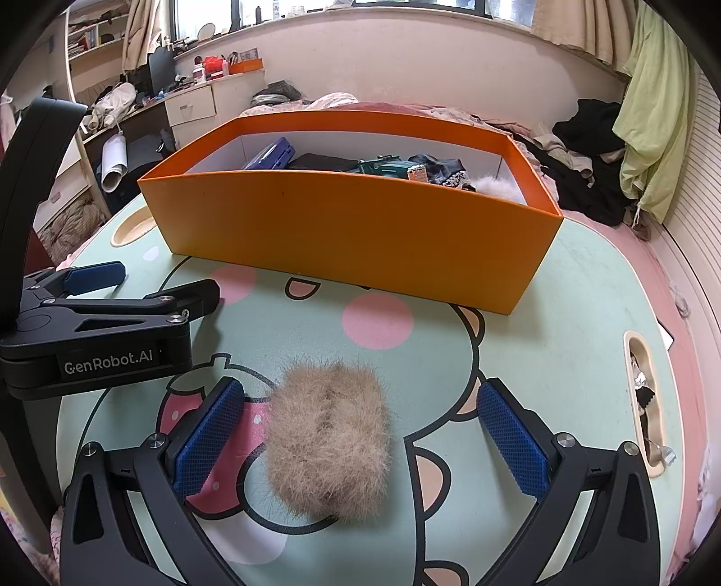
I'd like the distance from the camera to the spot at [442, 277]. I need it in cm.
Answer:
Approximately 13 centimetres
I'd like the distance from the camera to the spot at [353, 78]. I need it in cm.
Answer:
Approximately 102 centimetres
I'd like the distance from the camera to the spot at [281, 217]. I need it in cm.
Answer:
Approximately 13 centimetres
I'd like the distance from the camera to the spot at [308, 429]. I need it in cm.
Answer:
Approximately 7 centimetres
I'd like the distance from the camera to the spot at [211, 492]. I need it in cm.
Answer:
Approximately 8 centimetres
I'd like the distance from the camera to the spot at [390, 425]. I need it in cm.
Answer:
Approximately 10 centimetres
